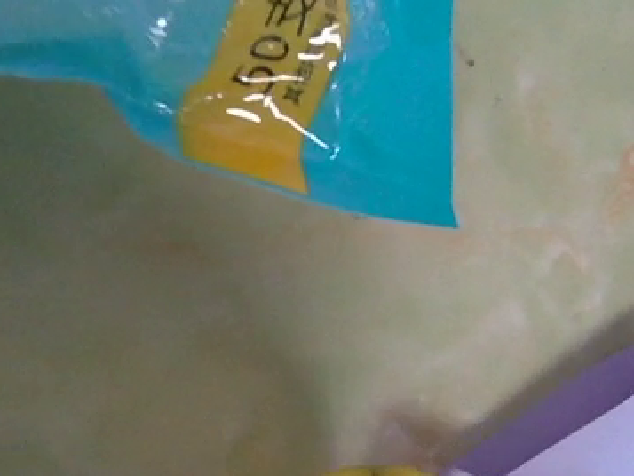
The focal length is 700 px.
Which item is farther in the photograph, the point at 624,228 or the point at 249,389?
the point at 624,228

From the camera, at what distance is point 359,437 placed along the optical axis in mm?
100

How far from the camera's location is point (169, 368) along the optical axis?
83 millimetres

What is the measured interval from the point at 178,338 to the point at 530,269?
0.063 m

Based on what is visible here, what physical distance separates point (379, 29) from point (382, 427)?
0.190ft

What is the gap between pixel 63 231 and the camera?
75mm

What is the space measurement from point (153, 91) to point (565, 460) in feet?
0.295

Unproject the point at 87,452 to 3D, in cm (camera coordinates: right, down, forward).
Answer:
(-2.5, 2.4, 7.9)

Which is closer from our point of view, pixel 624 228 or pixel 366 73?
pixel 366 73

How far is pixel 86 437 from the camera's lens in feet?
0.258

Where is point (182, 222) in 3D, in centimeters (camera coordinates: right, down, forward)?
(-1.6, -0.2, 8.2)

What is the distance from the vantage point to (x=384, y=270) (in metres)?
0.100

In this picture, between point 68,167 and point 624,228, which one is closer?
point 68,167

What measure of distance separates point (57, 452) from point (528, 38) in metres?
0.090

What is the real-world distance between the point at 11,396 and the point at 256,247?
3.2 cm

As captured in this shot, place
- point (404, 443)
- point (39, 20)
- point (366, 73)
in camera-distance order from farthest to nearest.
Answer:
point (404, 443) > point (366, 73) > point (39, 20)

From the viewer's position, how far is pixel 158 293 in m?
0.081

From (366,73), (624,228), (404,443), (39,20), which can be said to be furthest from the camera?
(624,228)

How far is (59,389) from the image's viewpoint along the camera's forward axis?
7.6 centimetres

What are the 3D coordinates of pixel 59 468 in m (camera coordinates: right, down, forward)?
(-0.028, 0.025, 0.077)

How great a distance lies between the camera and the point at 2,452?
0.243ft

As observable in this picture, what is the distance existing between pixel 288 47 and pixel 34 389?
0.145ft

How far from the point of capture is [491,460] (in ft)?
0.359
